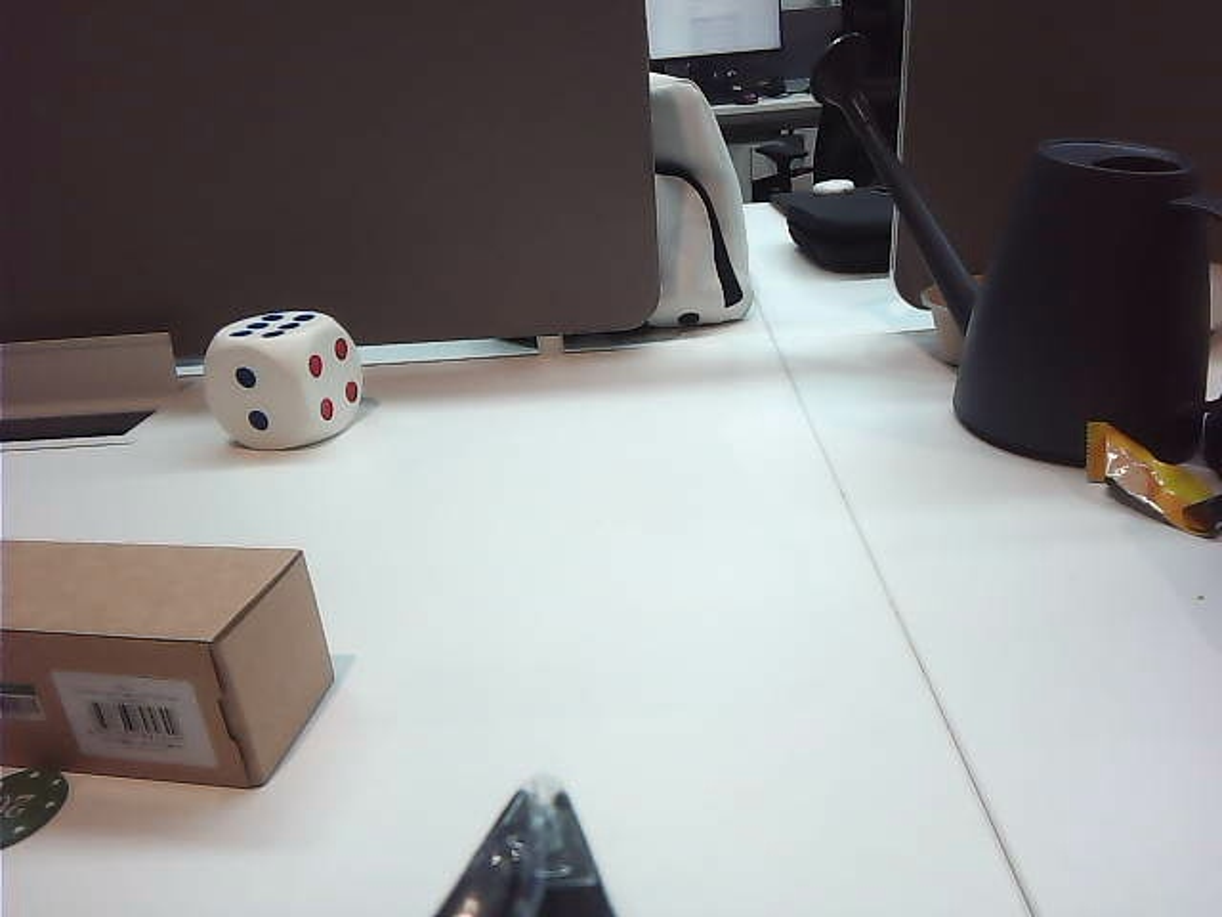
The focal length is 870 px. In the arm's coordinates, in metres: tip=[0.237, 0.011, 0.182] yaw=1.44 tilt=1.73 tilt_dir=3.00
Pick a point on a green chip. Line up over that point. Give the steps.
Green chip: at (31, 793)
Where the gripper would land: below the picture
Error right in the picture ≈ -0.235 m
Error up in the picture ≈ 0.180 m
Picture right, in the arm's axes = (cos(yaw), sin(yaw)) = (cos(1.44), sin(1.44)) = (0.130, 0.991)
Picture up, in the arm's axes = (-sin(yaw), cos(yaw)) = (-0.991, 0.130)
Move = error right * picture right + error up * picture up = -0.235 * (0.130, 0.991) + 0.180 * (-0.991, 0.130) = (-0.209, -0.209) m
New position = tip + move = (0.237, 0.011) + (-0.209, -0.209) = (0.028, -0.198) m
Length of the move = sqrt((-0.209)^2 + (-0.209)^2) = 0.296 m
Lined up already (within 0.02 m)? 0.296 >= 0.02, so no
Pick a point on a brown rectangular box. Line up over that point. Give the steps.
Brown rectangular box: at (159, 660)
Where the gripper would land: below the picture
Error right in the picture ≈ -0.168 m
Error up in the picture ≈ 0.183 m
Picture right, in the arm's axes = (cos(yaw), sin(yaw)) = (cos(1.44), sin(1.44)) = (0.130, 0.991)
Picture up, in the arm's axes = (-sin(yaw), cos(yaw)) = (-0.991, 0.130)
Move = error right * picture right + error up * picture up = -0.168 * (0.130, 0.991) + 0.183 * (-0.991, 0.130) = (-0.203, -0.143) m
New position = tip + move = (0.237, 0.011) + (-0.203, -0.143) = (0.034, -0.132) m
Length of the move = sqrt((-0.203)^2 + (-0.143)^2) = 0.248 m
Lined up already (within 0.02 m)? 0.248 >= 0.02, so no
